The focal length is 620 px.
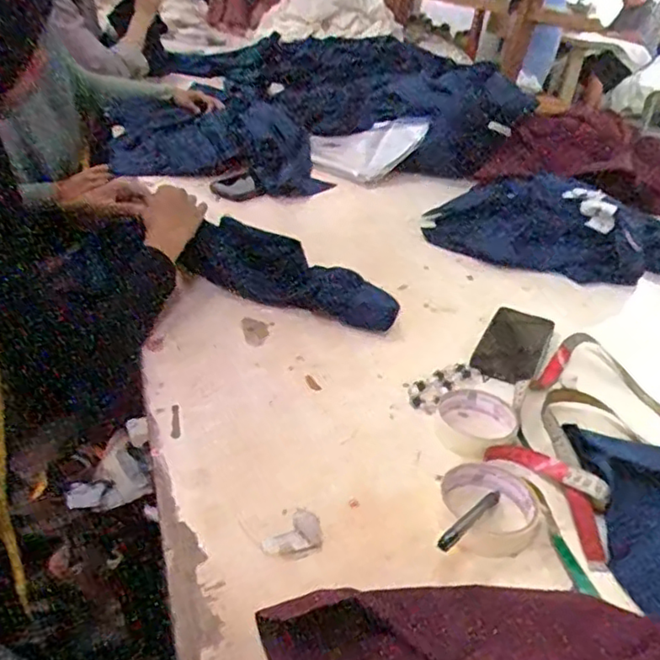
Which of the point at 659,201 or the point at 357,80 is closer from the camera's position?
the point at 659,201

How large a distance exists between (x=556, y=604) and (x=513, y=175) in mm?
850

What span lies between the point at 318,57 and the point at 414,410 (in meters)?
1.51

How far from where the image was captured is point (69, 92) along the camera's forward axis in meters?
1.33

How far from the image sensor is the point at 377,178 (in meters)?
1.27

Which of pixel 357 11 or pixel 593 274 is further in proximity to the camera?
pixel 357 11

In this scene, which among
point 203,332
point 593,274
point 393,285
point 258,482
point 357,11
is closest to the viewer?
point 258,482

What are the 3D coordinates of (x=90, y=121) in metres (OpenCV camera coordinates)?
(-0.562, -0.489, 1.457)

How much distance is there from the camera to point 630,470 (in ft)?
1.88

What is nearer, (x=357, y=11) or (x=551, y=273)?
(x=551, y=273)

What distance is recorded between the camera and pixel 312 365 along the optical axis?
71.7 centimetres

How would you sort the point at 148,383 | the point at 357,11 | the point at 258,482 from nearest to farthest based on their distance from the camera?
the point at 258,482, the point at 148,383, the point at 357,11

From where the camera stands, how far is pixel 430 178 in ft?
4.12

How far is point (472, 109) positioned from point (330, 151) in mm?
321

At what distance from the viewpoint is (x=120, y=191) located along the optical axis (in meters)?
0.86

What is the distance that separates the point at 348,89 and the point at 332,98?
5.3 centimetres

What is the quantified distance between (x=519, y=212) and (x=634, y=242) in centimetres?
18.5

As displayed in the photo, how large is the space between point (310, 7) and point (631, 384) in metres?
2.34

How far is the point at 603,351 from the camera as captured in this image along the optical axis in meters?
0.80

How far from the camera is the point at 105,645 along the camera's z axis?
89.9 centimetres

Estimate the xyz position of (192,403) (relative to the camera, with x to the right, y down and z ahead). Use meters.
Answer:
(-0.142, 0.076, 0.641)

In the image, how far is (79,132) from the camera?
1.44m

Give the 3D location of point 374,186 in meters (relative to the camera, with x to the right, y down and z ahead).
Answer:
(0.089, -0.289, 1.252)
